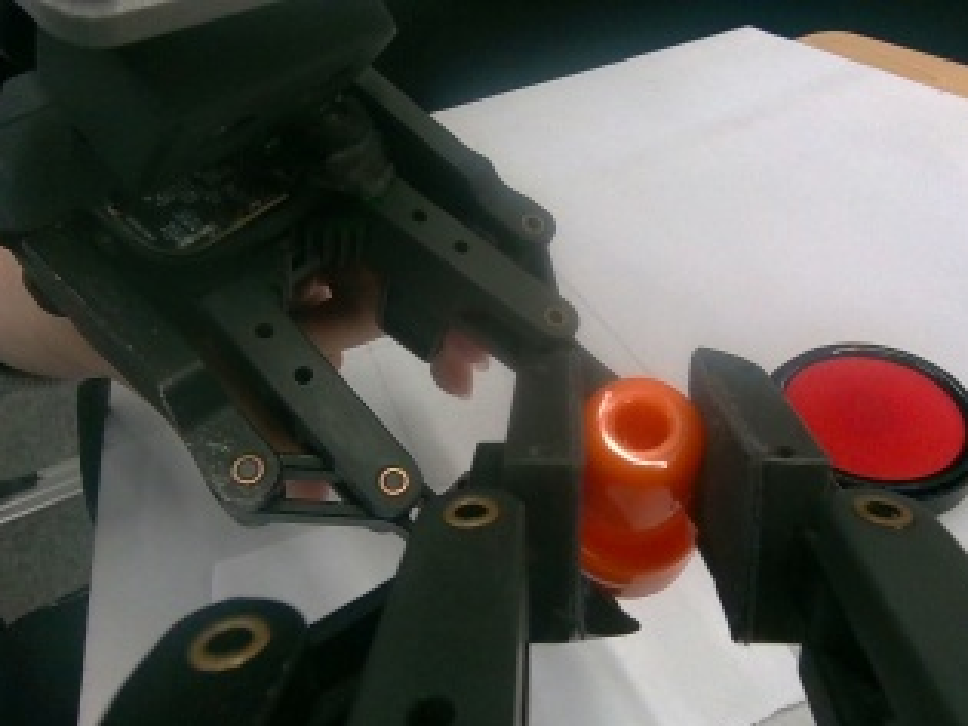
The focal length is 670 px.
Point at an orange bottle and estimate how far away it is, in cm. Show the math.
Pixel: (643, 429)
Edges: (639, 595), (645, 380)
Span in pixels = sqrt((645 - 639)**2 + (595 - 380)**2) = 215 px
True span ~ 3.2 cm
Distance = focal length * true span / span in pixels = 670 * 3.2 / 215 = 10.0 cm
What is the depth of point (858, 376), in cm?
22.8
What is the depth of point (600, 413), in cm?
9.3
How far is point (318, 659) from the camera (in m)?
0.061
